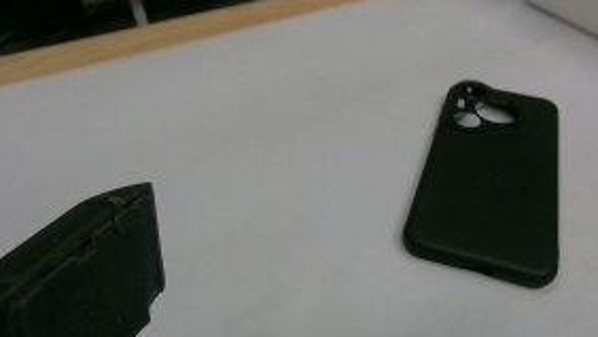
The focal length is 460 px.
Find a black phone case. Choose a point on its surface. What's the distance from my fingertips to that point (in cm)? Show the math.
Where the fingertips would meet: pixel (382, 217), depth ≈ 11.4 cm
Black phone case: pixel (486, 187), depth ≈ 26.1 cm
Ahead = object depth − fingertip depth = 26.1 − 11.4 = 14.7 cm
Right of the fingertips ≈ 7.2 cm
Down from the fingertips ≈ -0.7 cm
Total distance = √(ahead² + right² + down²) = √(14.7² + 7.2² + (-0.7)²) = 16.4 cm
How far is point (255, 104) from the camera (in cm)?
33.2
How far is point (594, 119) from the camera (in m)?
0.326
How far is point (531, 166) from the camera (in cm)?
27.5
